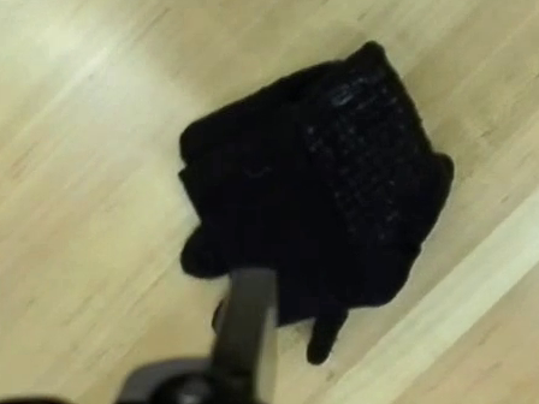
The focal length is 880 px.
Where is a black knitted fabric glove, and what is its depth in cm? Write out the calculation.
Location: (317, 178)
Opposite edges: (200, 277), (427, 139)
Apparent size = sqrt((427 - 200)^2 + (277 - 139)^2) = 266 px
Actual size: about 11.5 cm
Distance from the camera = focal length * actual size / apparent size = 880 * 11.5 / 266 = 38.0 cm
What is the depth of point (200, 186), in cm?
36.2
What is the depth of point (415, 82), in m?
0.378
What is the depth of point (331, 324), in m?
0.386
